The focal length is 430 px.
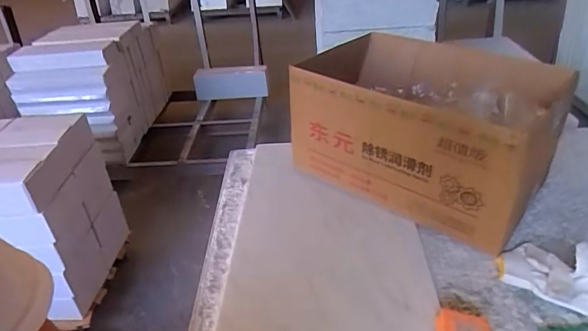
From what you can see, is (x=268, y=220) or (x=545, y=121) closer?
(x=545, y=121)

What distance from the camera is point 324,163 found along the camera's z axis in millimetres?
816

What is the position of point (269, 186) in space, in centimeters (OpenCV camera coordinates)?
(-4.8, 4.1, 84.9)

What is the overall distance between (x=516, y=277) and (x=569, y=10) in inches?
94.55

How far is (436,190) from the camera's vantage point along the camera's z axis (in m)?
0.675

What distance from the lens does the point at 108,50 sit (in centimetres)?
258.4

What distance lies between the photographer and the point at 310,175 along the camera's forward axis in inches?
33.34

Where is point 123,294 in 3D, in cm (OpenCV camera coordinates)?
(-65.6, 49.7, 167.2)

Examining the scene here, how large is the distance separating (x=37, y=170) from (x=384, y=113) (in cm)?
119.9

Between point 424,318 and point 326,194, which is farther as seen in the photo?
point 326,194

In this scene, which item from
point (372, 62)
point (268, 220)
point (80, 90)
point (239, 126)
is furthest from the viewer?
point (239, 126)

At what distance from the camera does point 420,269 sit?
0.647 m

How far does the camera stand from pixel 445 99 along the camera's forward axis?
33.30 inches

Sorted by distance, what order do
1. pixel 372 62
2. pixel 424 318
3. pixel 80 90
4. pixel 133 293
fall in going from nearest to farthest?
pixel 424 318, pixel 372 62, pixel 133 293, pixel 80 90

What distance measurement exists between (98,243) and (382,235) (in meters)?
1.206

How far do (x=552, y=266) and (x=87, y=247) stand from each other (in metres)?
1.428

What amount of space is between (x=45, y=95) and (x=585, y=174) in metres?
2.519

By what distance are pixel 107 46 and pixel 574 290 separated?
103.03 inches

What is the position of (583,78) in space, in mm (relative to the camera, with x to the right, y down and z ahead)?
(1585, -480, 2354)

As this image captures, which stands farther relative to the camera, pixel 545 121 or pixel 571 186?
pixel 571 186

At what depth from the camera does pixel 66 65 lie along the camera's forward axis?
2412 mm

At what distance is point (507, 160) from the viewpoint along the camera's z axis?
567 mm

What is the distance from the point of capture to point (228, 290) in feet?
2.120
